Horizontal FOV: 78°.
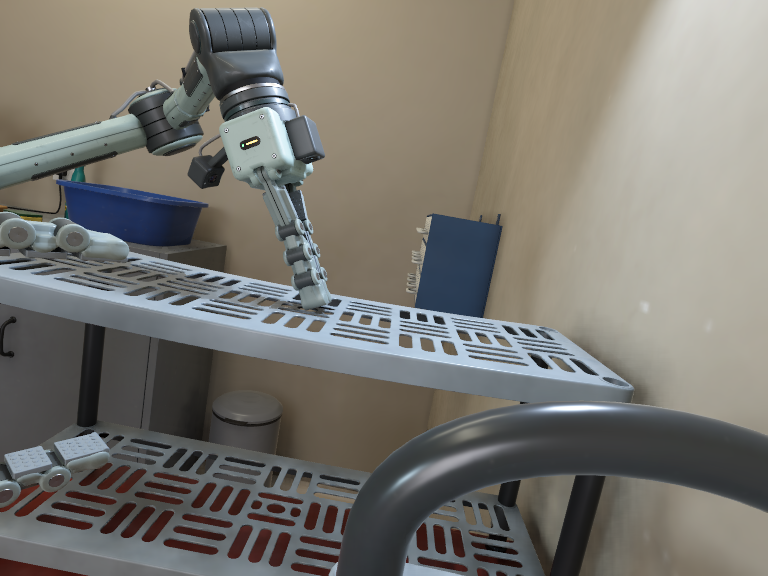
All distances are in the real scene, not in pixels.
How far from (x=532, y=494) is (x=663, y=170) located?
400 mm

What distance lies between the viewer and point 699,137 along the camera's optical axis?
37.0cm

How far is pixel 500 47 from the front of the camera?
5.520ft

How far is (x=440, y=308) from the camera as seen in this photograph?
1.138 metres

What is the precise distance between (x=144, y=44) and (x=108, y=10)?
174mm

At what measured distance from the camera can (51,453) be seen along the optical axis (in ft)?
0.939

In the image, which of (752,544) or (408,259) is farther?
(408,259)

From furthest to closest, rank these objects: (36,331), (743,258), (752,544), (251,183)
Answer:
(36,331) → (251,183) → (743,258) → (752,544)

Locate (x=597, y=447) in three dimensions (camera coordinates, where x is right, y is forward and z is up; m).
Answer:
(0.063, 0.142, -0.047)

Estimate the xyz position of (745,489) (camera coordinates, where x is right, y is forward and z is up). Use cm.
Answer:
(10.6, 14.1, -5.9)

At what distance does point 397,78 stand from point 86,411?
1.513m

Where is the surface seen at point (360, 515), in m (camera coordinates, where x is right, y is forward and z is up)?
(-0.008, 0.155, -0.074)

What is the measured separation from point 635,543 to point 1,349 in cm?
170.4

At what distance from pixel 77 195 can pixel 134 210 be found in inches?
7.27

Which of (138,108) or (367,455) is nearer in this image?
(138,108)

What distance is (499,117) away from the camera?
1.488 metres

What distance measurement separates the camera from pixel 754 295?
0.926 ft

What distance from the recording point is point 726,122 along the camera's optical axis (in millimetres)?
340

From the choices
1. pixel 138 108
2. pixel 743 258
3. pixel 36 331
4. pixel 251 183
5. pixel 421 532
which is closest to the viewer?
pixel 743 258

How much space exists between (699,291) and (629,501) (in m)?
0.171

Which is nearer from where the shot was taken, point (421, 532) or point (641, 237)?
point (641, 237)

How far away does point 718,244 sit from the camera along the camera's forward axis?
32.4 centimetres

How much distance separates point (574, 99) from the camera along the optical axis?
0.722 m
